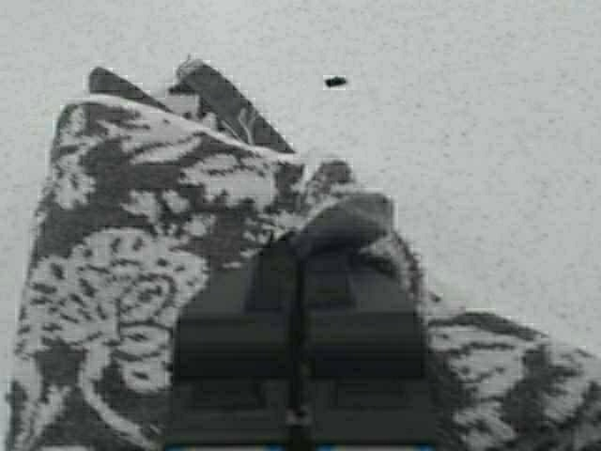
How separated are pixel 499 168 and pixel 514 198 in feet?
0.04

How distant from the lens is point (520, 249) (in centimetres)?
21.8

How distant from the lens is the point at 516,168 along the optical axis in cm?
21.2

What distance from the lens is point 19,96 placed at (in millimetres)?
281

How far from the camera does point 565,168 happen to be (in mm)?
213

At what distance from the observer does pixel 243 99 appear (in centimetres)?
25.0

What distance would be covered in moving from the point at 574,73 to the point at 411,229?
0.315 ft

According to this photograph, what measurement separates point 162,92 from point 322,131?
74 mm

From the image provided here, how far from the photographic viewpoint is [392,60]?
0.838 ft

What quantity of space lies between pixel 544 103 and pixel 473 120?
28 mm

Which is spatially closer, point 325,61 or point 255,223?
point 255,223

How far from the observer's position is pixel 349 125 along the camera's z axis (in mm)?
236

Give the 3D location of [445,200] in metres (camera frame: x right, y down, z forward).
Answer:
(0.042, -0.004, 0.209)

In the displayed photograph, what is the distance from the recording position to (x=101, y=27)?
30.6 cm

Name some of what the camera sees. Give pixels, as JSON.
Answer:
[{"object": "cloth", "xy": [131, 245]}]

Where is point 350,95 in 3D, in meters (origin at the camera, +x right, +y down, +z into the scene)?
(0.011, -0.048, 0.246)
